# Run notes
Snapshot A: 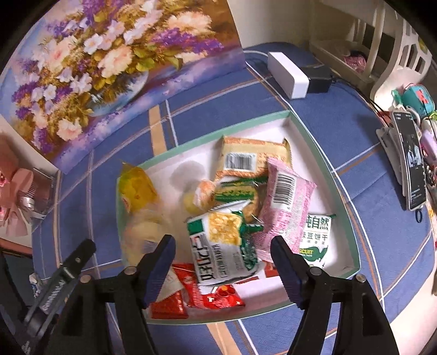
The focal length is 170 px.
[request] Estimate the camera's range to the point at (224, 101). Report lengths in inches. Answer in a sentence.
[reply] The point at (224, 101) sits about 10.9 in away.
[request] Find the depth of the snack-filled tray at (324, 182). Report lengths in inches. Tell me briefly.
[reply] Looks like 7.3 in.
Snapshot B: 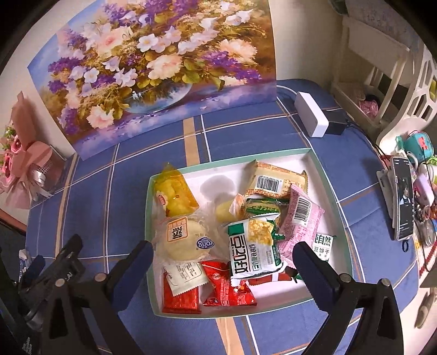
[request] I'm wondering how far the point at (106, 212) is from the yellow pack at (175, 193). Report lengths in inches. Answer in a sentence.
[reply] They're about 7.7 in apart.
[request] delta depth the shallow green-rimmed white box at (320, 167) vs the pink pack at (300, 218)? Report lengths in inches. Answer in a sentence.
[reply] It's 2.3 in farther away.
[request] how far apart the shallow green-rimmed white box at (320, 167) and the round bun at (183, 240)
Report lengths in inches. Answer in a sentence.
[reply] That's roughly 9.3 in.
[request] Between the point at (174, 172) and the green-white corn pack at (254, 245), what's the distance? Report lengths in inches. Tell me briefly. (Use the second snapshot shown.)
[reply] 6.6 in
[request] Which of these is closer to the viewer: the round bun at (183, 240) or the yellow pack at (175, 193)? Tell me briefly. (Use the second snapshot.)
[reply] The round bun.
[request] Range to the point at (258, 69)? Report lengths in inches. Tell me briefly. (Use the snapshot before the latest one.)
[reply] Approximately 11.3 in.
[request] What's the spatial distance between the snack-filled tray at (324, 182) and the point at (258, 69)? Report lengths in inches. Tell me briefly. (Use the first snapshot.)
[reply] Somewhere around 10.9 in.
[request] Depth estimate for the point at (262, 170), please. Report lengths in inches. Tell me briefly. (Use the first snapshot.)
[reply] Roughly 7.4 in.
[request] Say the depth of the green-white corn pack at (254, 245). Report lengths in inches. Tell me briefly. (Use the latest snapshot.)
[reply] Depth: 6.5 in.
